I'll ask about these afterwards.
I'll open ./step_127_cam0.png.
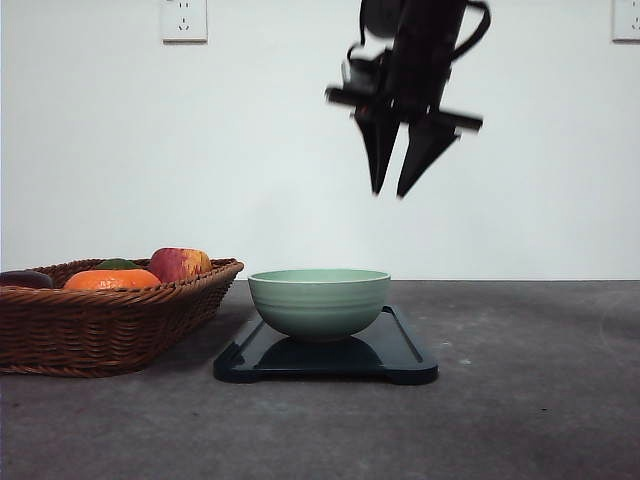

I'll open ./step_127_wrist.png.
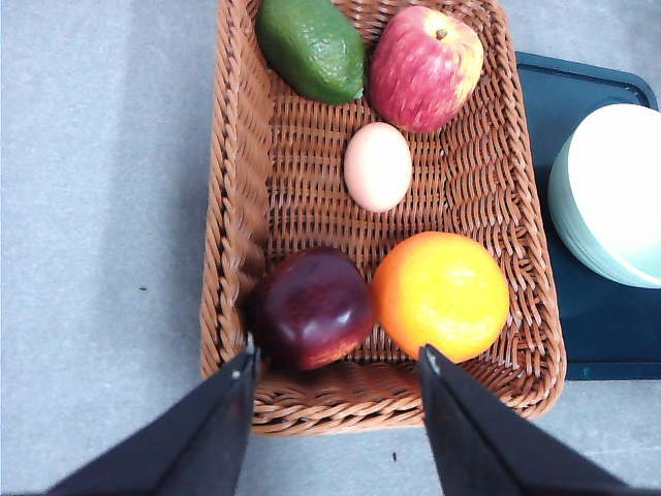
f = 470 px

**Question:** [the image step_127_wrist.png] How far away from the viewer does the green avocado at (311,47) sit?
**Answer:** Roughly 288 millimeters.

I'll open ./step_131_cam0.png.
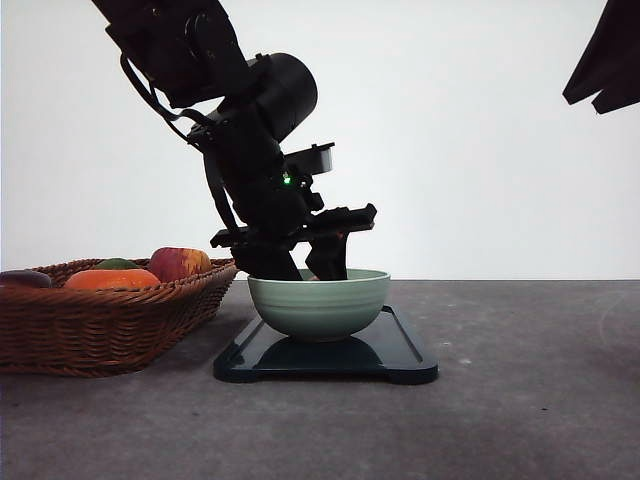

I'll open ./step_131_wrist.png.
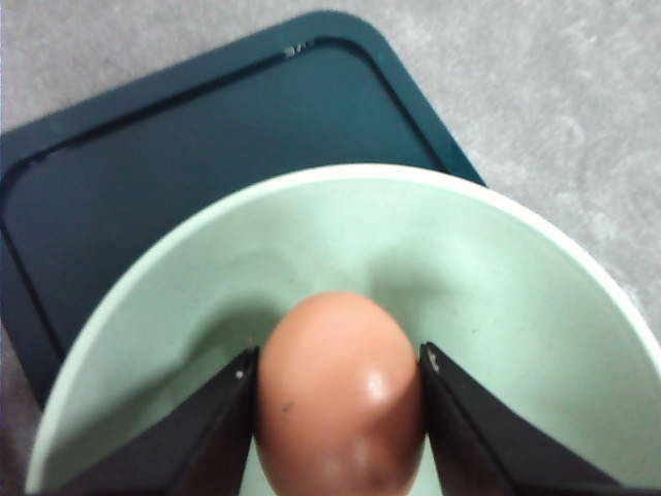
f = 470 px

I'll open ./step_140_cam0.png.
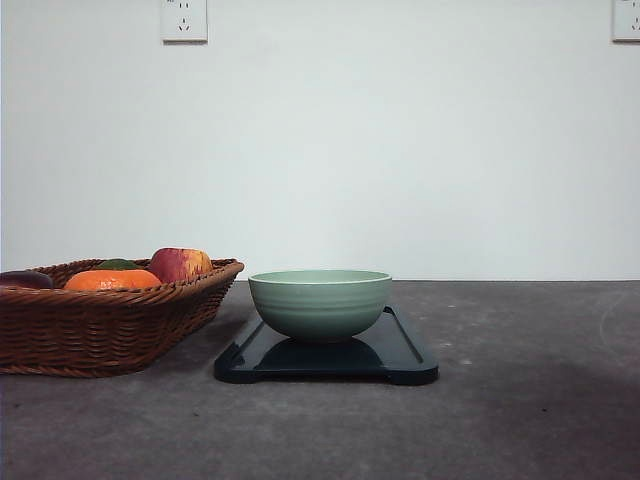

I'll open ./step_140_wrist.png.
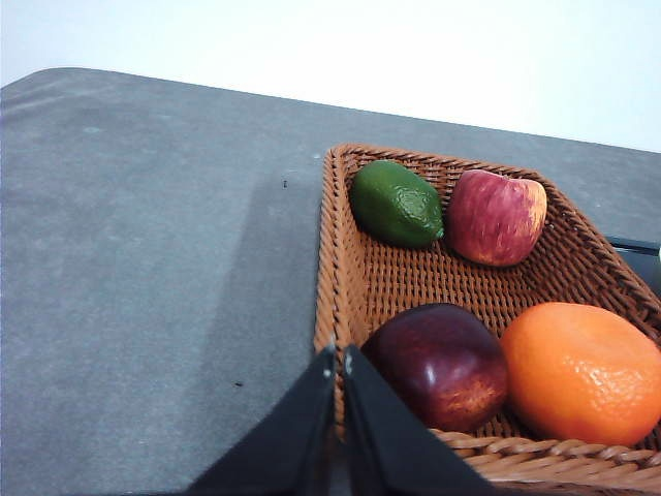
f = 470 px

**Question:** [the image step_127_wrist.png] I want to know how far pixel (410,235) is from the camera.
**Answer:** Roughly 326 millimeters.

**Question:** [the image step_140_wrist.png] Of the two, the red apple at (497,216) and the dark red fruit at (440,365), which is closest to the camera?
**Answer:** The dark red fruit.

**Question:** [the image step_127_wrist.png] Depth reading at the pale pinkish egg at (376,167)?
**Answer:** Roughly 289 millimeters.

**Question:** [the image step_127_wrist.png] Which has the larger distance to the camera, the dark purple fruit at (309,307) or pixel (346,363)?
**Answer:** Pixel (346,363).

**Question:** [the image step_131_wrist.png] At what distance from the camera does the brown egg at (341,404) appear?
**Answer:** Roughly 95 millimeters.

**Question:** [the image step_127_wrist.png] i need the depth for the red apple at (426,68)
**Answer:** Roughly 284 millimeters.

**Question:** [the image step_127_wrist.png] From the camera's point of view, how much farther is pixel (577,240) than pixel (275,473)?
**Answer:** Roughly 53 millimeters.

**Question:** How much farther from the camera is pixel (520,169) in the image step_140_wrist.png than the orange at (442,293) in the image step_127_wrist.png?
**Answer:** 166 millimeters.

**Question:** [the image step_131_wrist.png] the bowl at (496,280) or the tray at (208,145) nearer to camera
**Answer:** The bowl.

